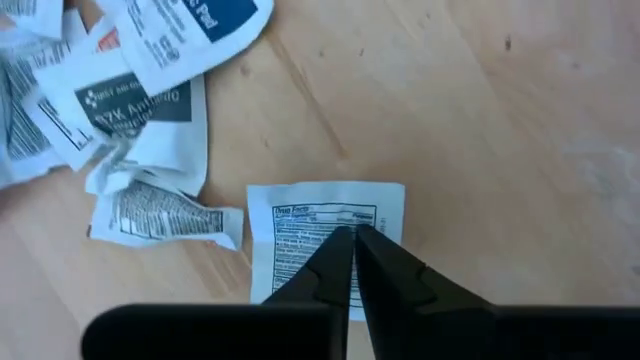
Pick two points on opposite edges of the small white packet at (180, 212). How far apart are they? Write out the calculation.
Physical size ≈ 4.2 cm
Edge pixels: (95, 209), (243, 215)
Apparent size = sqrt((243 - 95)^2 + (215 - 209)^2) = 148 px
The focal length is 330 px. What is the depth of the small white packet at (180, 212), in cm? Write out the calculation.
Depth = focal length * physical size / apparent size = 330 * 4.2 / 148 = 9.4 cm
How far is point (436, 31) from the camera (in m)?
0.075
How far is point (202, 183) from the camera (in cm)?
8.7
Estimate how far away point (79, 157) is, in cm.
8.8
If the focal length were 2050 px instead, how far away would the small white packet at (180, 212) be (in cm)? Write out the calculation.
Depth = focal length * physical size / apparent size = 2050 * 4.2 / 148 = 58.2 cm
